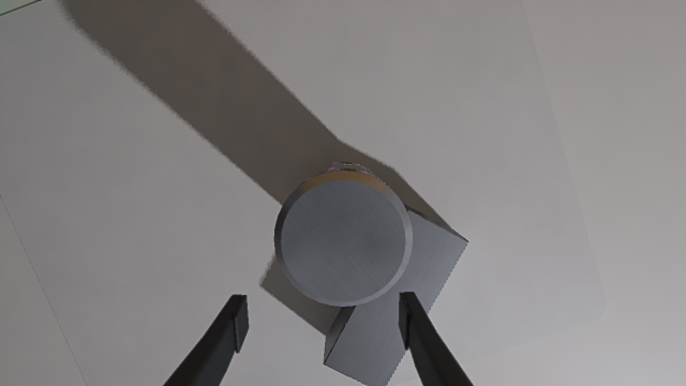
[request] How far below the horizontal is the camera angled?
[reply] About 83 degrees
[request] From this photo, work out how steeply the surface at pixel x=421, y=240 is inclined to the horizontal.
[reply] About 0 degrees
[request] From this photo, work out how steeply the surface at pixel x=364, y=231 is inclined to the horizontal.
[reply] About 0 degrees
